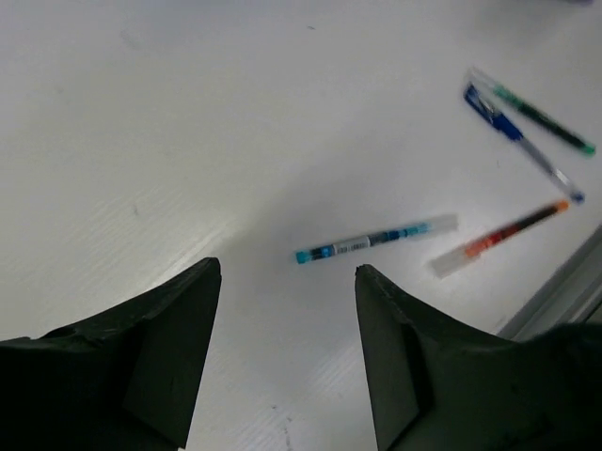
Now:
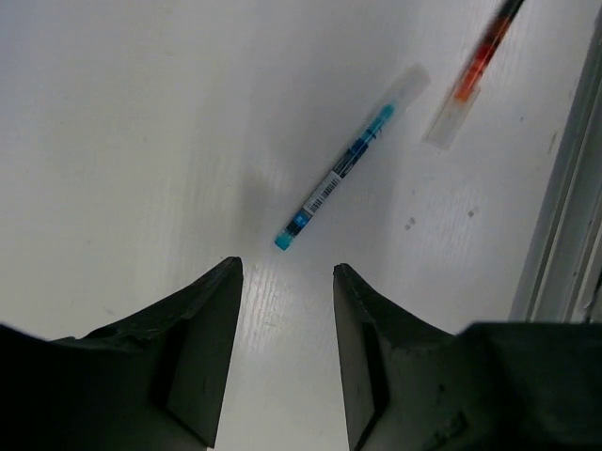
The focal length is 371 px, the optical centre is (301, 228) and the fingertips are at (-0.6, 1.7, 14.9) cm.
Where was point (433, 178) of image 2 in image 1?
[421, 290]
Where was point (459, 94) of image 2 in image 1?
[468, 250]
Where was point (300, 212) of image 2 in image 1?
[329, 246]
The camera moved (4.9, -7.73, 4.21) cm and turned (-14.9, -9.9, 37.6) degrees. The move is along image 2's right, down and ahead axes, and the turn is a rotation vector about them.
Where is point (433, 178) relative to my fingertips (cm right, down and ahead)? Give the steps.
Match in image 1: (421, 290)
Lens distortion: small
With the camera's turn undone = (421, 290) rotated by (14.9, 9.9, -37.6) degrees = (478, 84)
Disparity in y = 84 − 178 = -94 px
Pixels from centre = 84 − 228 = -144 px
Depth = (focal length × move down − pixels from centre × move ahead) ÷ disparity = (371 × (-7.73) − (-144) × 4.21) ÷ (-94) = (-2867.83 − (-606.24)) ÷ (-94) = -2261.59 ÷ (-94) = 24.1 cm
Right of the camera = (x − centre x) × depth ÷ focal length = (433 − 301) × 24.1 ÷ 371 = 8.6 cm
Down from the camera = (y − centre y) × depth ÷ focal length = (178 − 228) × 24.1 ÷ 371 = -3.2 cm
From the fingertips = (right, down, depth) − fingertips = (8.6, -3.2, 24.1) − (-0.6, 1.7, 14.9) = (9.2, -4.9, 9.2) cm
Is that point where the fingertips would close? no
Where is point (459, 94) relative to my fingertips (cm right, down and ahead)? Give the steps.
Match in image 1: (468, 250)
Lens distortion: small
With the camera's turn undone = (468, 250) rotated by (14.9, 9.9, -37.6) degrees = (502, 8)
Disparity in y = 8 − 94 = -86 px
Pixels from centre = 8 − 228 = -220 px
Depth = (focal length × move down − pixels from centre × move ahead) ÷ disparity = (371 × (-7.73) − (-220) × 4.21) ÷ (-86) = (-2867.83 − (-926.2)) ÷ (-86) = -1941.63 ÷ (-86) = 22.6 cm
Right of the camera ≈ 9.8 cm
Down from the camera ≈ -8.3 cm
From the fingertips = (right, down, depth) − fingertips = (9.8, -8.3, 22.6) − (-0.6, 1.7, 14.9) = (10.4, -10.0, 7.7) cm
Is that point where the fingertips would close? no
